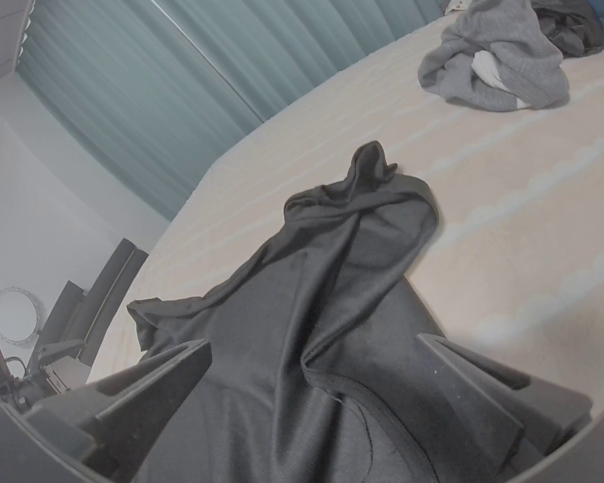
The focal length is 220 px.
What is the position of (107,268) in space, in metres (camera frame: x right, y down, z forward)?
(-1.792, 0.263, 1.660)

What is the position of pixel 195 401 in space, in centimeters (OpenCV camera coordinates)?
(-11.0, 16.5, 18.9)

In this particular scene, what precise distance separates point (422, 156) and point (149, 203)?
2.624m

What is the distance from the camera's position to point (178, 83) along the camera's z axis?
119.4 centimetres

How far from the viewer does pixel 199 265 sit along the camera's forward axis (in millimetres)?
395

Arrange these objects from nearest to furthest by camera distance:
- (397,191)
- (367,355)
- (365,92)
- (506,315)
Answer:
(506,315), (367,355), (397,191), (365,92)

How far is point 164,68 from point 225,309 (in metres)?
1.723

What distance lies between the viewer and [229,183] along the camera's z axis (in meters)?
0.639

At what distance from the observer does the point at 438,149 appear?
7.68 inches

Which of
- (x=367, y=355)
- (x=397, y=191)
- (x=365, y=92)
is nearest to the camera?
(x=367, y=355)

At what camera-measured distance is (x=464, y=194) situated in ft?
0.495

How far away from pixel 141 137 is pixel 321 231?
2075 mm

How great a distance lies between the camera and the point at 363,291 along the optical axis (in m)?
0.157

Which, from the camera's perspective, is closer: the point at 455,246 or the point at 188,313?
the point at 455,246

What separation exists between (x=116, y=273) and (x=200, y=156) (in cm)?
134.2

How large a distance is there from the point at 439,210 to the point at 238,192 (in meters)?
0.452

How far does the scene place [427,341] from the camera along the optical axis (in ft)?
0.267

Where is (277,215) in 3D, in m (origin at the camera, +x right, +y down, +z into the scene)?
(-0.035, -0.036, 0.316)

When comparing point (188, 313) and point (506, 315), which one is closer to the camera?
point (506, 315)

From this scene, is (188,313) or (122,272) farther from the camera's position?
(122,272)

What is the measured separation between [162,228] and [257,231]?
237.9 centimetres

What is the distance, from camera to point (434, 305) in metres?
0.123

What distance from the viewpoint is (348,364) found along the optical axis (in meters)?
0.133
